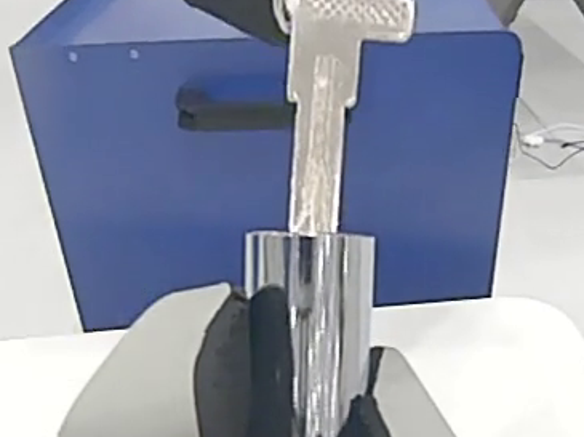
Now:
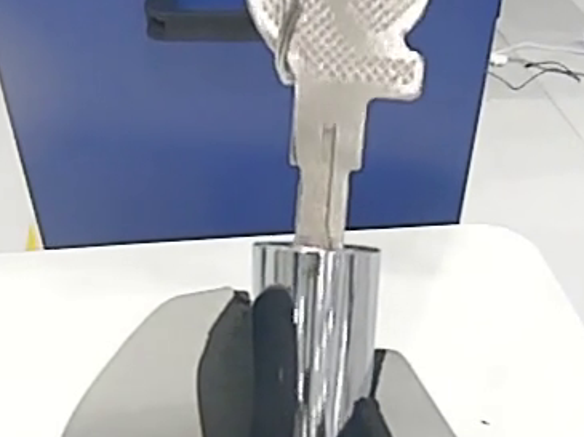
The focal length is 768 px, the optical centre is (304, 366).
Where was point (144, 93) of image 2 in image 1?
[177, 181]
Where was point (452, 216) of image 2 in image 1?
[483, 290]
